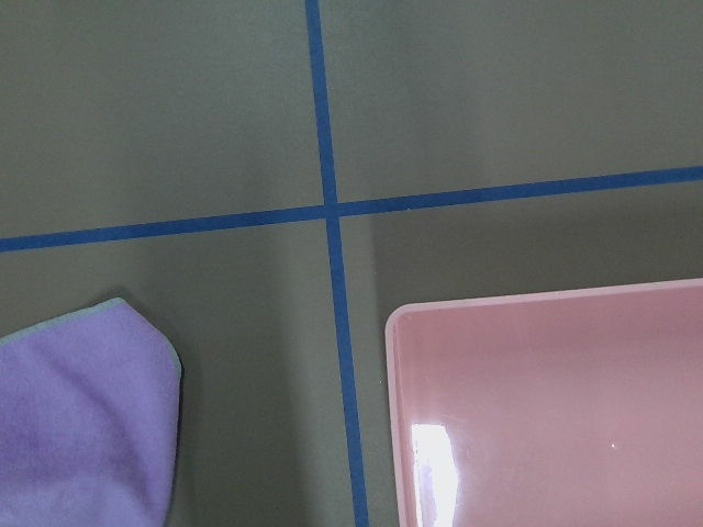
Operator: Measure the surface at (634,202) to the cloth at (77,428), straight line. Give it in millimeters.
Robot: about 435 millimeters
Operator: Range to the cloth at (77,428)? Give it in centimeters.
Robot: about 36.6 centimeters
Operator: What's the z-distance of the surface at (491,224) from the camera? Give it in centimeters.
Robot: about 37.1 centimeters
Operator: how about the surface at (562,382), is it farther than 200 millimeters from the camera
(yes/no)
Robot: yes
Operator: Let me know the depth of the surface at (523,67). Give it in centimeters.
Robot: about 37.1 centimeters
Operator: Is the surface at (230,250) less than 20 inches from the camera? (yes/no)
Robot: yes
